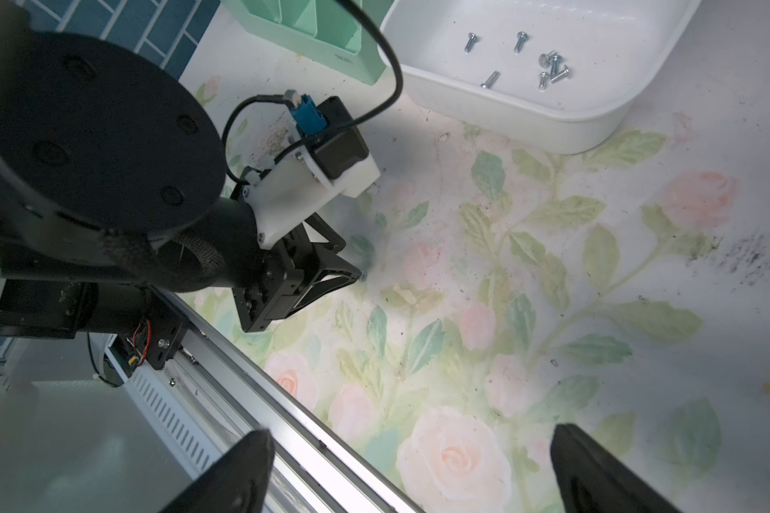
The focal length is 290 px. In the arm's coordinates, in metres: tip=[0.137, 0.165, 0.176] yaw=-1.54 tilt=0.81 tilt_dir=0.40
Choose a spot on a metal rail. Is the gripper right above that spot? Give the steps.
Metal rail: at (249, 367)
Going straight down, the gripper lands at: (477, 389)
Error right in the image ≈ -0.261 m
Error up in the image ≈ 0.012 m
Image right, in the arm's axes = (cos(yaw), sin(yaw)) = (cos(-1.54), sin(-1.54)) = (0.031, -1.000)
Image up, in the arm's axes = (-sin(yaw), cos(yaw)) = (1.000, 0.031)
Move = error right · image right + error up · image up = -0.261 · (0.031, -1.000) + 0.012 · (1.000, 0.031) = (0.004, 0.261) m
Goal = tip + move = (0.137, 0.165) + (0.004, 0.261) = (0.141, 0.426) m
Length of the move = √(0.004² + 0.261²) = 0.261 m
Lined up (within 0.02 m)? 0.261 ≥ 0.02, so no
